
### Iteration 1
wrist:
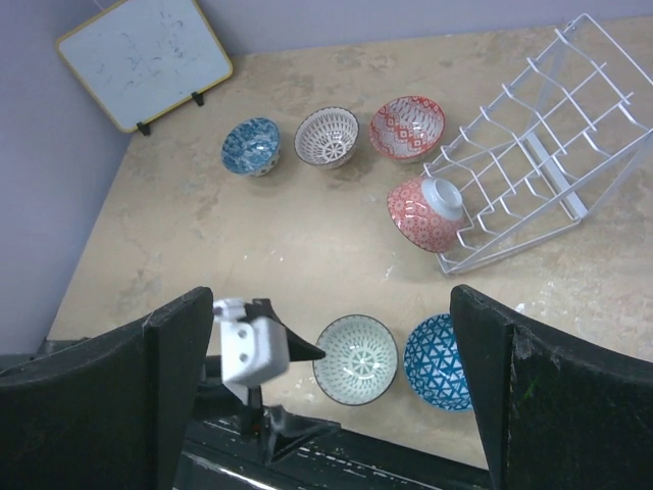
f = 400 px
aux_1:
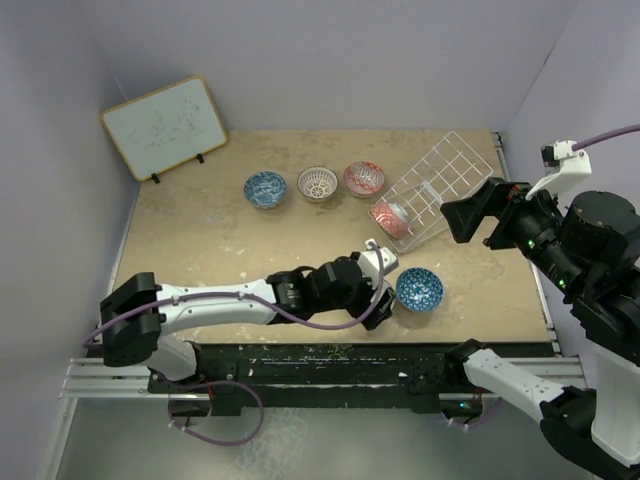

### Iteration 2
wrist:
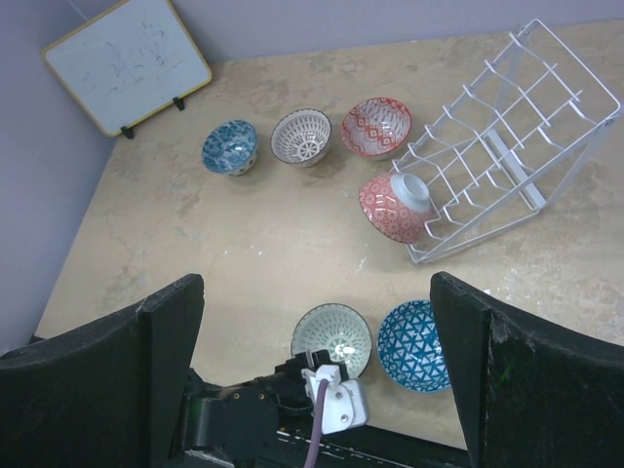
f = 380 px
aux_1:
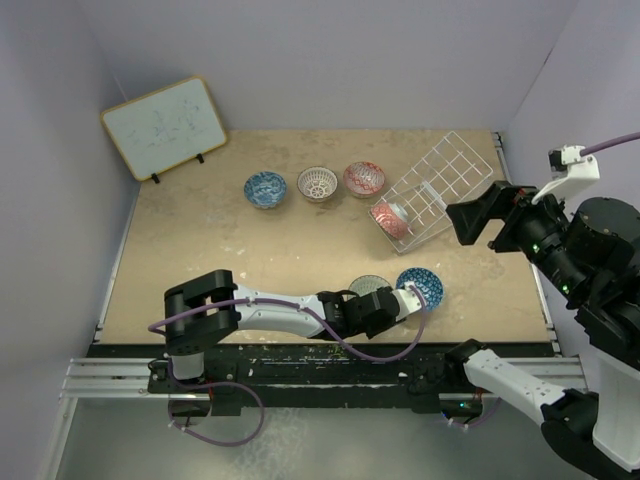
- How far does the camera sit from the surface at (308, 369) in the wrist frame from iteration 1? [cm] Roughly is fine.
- I'd say 60 cm.
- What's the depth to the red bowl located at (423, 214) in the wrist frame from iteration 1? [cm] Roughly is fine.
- Around 51 cm.
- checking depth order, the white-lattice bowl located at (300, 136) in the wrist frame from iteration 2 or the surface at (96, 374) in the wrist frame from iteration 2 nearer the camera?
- The closer one is the surface at (96, 374) in the wrist frame from iteration 2.
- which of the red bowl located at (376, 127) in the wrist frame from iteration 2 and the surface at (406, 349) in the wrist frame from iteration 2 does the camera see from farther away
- That's the red bowl located at (376, 127) in the wrist frame from iteration 2.
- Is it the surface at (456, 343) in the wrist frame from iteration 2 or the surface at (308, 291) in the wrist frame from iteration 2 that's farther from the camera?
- The surface at (308, 291) in the wrist frame from iteration 2 is deeper.
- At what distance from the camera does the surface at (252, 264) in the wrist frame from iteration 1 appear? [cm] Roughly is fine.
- The surface at (252, 264) in the wrist frame from iteration 1 sits about 70 cm away.
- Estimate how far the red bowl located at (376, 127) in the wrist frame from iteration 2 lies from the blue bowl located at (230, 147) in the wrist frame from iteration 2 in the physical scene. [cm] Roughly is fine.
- Straight line: 30 cm.
